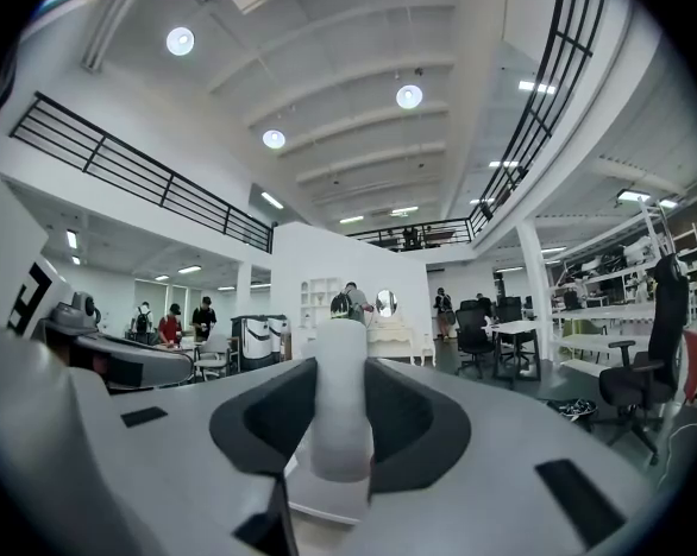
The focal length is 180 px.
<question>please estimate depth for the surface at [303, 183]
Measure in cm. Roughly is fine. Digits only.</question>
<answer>602</answer>
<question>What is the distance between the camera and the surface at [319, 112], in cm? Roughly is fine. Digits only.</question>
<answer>356</answer>
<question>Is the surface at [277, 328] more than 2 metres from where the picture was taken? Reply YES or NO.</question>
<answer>YES</answer>
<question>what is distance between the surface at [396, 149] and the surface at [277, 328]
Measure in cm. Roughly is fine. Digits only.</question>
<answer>600</answer>
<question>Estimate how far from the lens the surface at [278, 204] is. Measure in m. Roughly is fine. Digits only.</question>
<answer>6.06</answer>
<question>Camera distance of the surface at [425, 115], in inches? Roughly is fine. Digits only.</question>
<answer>141</answer>
